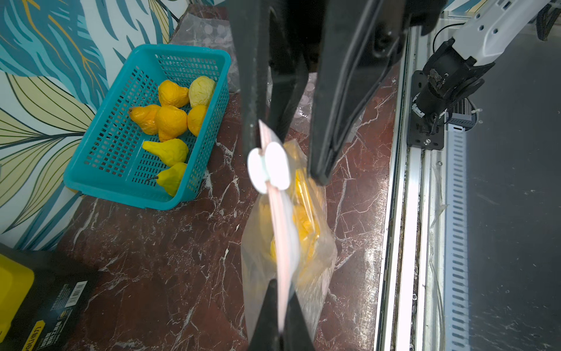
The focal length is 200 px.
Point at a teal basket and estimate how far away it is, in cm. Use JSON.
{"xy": [181, 50], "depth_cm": 47.1}
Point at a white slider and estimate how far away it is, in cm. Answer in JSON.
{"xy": [269, 170], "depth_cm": 7.5}
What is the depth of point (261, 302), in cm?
22.1
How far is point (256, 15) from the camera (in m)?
0.075
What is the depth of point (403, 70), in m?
0.512
